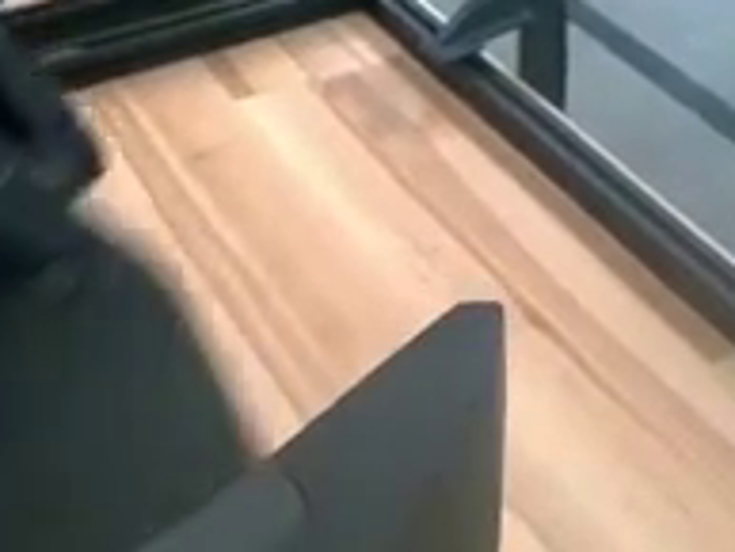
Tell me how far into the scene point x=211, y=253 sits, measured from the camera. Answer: 60.2 centimetres from the camera.
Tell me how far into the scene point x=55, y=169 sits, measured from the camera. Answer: 23.8 centimetres from the camera.
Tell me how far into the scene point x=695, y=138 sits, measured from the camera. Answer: 209.3 centimetres from the camera.
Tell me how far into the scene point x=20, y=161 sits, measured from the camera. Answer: 23.9 centimetres from the camera.
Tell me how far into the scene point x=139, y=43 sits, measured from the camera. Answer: 72.4 centimetres from the camera.
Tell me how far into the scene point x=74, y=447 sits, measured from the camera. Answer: 18.1 centimetres from the camera.
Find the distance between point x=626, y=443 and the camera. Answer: It's about 50.2 centimetres away.
